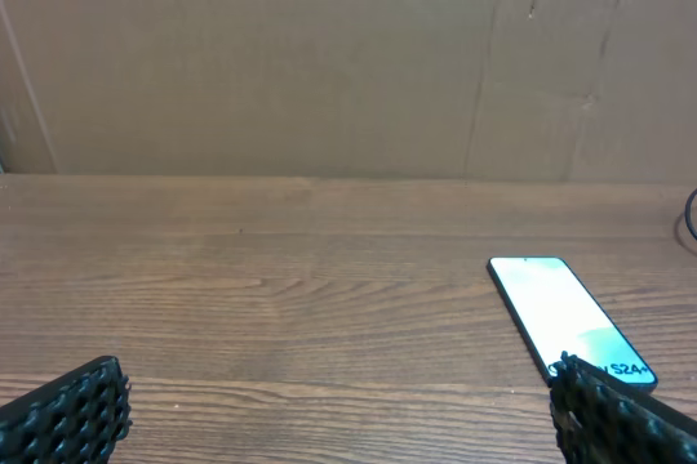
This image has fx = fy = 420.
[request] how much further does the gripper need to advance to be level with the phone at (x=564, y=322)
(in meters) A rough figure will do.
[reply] 0.20 m
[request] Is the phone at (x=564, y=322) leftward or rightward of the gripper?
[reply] right
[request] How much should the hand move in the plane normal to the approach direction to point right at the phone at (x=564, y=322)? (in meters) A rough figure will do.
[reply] 0.19 m to the right, then 0.14 m down
